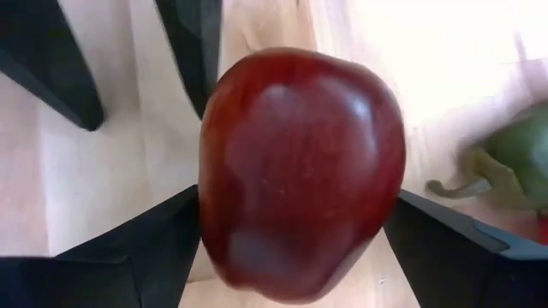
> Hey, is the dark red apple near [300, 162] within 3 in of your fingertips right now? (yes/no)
yes
